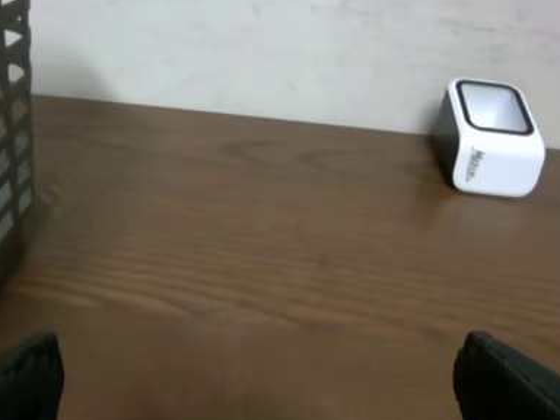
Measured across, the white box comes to 11.6 cm.
